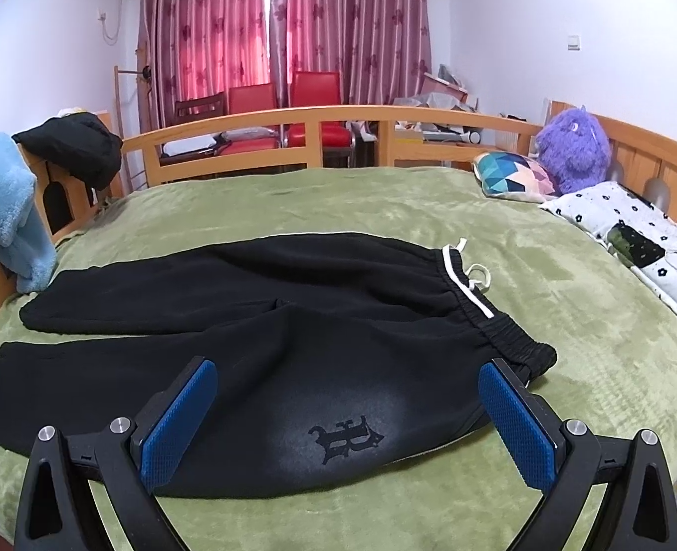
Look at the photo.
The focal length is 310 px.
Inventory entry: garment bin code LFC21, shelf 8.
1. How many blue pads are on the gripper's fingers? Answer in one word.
Two
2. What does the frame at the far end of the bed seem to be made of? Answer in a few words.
Light brown wood
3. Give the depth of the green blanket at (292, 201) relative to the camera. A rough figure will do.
85 cm
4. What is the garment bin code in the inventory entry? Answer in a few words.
LFC21
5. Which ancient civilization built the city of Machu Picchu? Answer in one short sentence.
The Inca built Machu Picchu.
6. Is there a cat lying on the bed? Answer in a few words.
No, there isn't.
